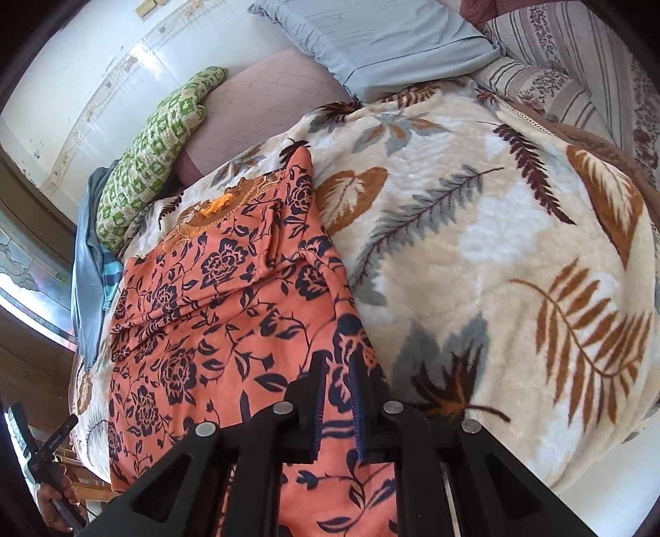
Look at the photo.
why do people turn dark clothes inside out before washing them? it helps keep the outside from fading and getting worn by rubbing.
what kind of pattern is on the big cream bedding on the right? it has large leaves in brown, rust and grey-green on a cream background.
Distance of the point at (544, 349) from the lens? 144 millimeters
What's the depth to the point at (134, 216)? 535 millimeters
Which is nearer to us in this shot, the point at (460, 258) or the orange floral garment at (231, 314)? the point at (460, 258)
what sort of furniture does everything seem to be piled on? a bed or a sofa
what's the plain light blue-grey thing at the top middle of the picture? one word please pillow
